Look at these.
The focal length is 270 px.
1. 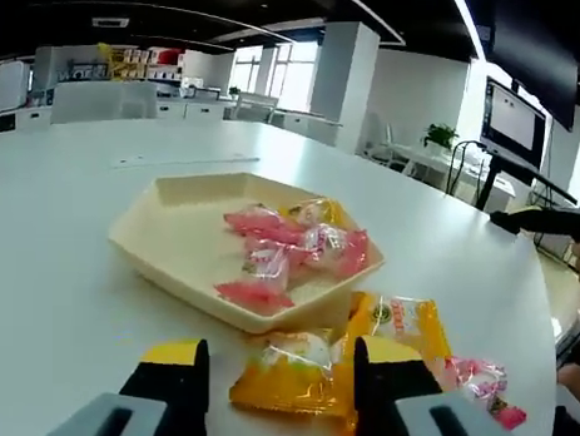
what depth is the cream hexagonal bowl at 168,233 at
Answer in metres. 0.21 m
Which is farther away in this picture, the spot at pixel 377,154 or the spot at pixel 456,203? The spot at pixel 377,154
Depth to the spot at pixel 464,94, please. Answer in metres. 3.39 m
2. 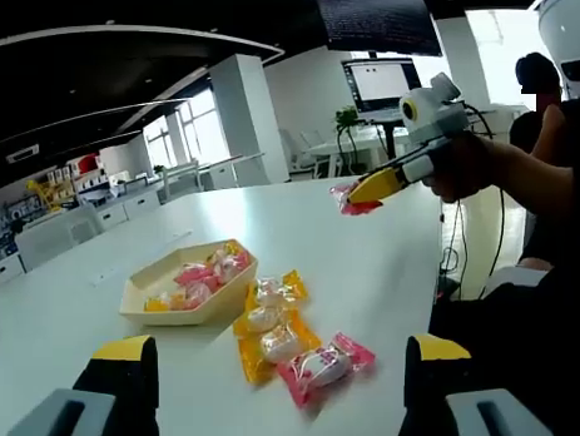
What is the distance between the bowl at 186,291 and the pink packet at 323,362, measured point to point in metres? 0.20 m
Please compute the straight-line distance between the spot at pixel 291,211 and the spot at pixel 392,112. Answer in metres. 0.55 m
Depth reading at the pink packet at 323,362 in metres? 0.17 m
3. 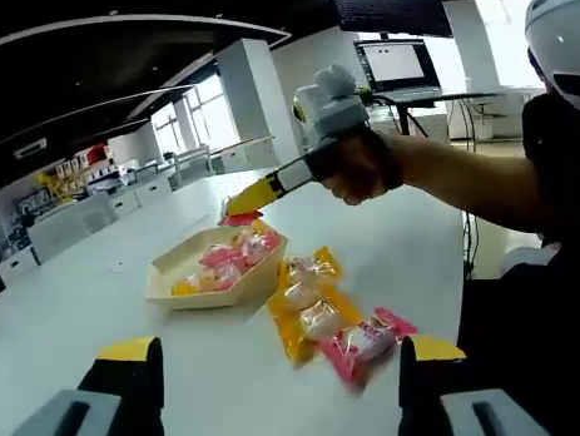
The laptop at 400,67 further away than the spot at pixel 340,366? Yes
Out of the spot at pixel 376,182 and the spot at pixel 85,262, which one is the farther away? The spot at pixel 85,262
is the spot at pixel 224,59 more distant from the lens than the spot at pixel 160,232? Yes
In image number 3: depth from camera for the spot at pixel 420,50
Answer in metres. 0.83 m
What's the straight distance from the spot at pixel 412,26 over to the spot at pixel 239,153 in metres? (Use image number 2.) 3.91 m
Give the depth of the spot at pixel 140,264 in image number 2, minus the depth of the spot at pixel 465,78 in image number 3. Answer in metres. -2.56 m
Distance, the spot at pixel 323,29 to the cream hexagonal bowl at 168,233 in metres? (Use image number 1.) 5.43 m
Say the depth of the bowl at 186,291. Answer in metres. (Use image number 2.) 0.30 m
